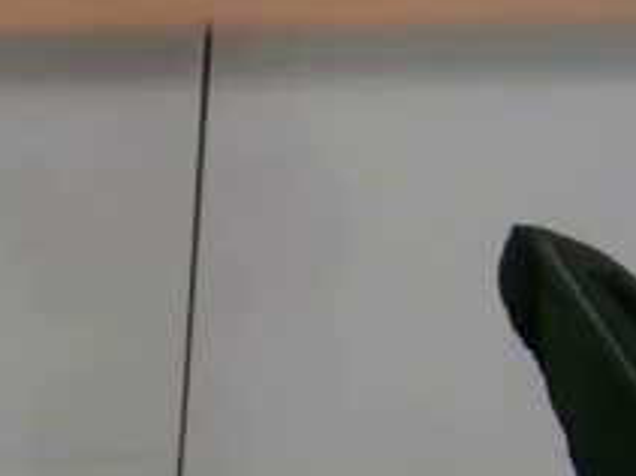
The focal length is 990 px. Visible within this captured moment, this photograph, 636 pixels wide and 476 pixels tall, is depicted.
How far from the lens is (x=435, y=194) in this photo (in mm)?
404

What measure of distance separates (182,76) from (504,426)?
270 millimetres

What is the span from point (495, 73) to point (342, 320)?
0.431ft

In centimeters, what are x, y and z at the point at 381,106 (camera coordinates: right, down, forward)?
(2.0, -4.7, 36.9)

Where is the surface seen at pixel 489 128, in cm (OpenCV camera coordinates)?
(5.9, -4.0, 38.5)

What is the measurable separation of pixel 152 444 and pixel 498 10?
0.856 feet

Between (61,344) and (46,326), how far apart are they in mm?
13

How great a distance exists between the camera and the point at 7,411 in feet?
1.451

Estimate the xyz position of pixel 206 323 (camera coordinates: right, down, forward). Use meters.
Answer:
(-0.050, 0.038, 0.432)

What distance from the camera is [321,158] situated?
380 millimetres

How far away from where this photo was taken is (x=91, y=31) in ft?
1.029

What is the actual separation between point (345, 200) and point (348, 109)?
0.045m

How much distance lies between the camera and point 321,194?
1.290 ft

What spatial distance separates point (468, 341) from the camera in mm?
471

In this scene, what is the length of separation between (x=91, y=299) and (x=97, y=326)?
17mm

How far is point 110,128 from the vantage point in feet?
1.143

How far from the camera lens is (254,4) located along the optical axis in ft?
1.054

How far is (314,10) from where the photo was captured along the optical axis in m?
0.328
